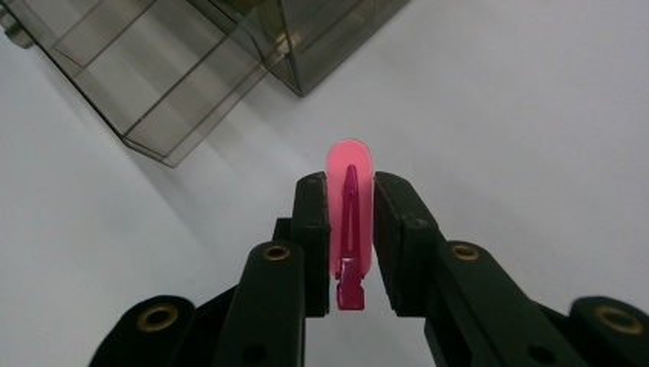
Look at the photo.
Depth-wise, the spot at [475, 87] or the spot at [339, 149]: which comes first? the spot at [339, 149]
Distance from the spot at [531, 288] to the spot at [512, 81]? about 10.9cm
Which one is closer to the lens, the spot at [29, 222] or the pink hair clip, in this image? the pink hair clip
